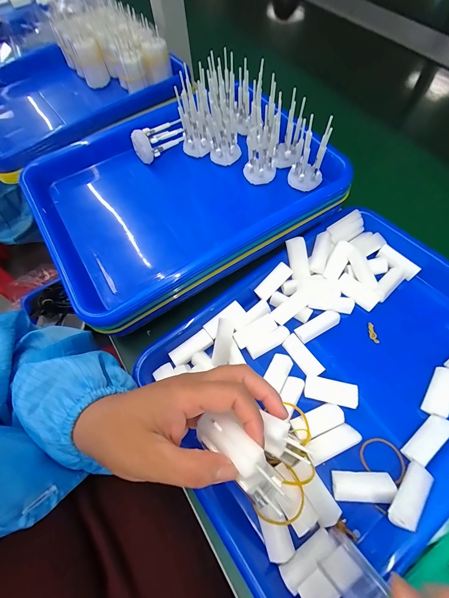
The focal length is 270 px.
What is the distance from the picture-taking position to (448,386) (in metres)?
0.244

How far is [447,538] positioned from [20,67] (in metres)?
0.844

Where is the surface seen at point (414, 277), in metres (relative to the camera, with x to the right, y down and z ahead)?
(0.216, -0.024, 0.309)

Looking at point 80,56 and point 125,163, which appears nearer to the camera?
point 125,163

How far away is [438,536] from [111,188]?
1.643 feet

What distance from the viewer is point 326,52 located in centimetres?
107.9

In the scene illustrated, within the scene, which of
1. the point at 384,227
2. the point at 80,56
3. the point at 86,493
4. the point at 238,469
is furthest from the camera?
the point at 80,56

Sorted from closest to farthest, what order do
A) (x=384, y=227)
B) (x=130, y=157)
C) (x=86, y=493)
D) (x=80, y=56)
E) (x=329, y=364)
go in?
(x=86, y=493)
(x=329, y=364)
(x=384, y=227)
(x=130, y=157)
(x=80, y=56)

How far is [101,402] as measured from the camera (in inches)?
7.91

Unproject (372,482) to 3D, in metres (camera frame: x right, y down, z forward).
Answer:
(0.119, 0.148, 0.221)

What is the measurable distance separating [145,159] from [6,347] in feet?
0.865

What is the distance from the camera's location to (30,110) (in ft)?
1.649

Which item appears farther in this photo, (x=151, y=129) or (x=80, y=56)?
(x=80, y=56)

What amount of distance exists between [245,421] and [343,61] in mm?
1463

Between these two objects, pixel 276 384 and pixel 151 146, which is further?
pixel 151 146

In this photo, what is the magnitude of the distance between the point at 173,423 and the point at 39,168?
35.0cm

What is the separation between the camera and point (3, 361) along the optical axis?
24.9 centimetres

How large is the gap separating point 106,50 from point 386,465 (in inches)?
25.19

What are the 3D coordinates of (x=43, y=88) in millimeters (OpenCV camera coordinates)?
(-314, -365, 472)

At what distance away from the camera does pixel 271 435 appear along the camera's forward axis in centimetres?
18.1

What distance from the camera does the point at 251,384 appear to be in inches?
7.95

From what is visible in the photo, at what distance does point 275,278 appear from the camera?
0.985 feet

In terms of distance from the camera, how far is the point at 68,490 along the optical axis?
0.204 metres
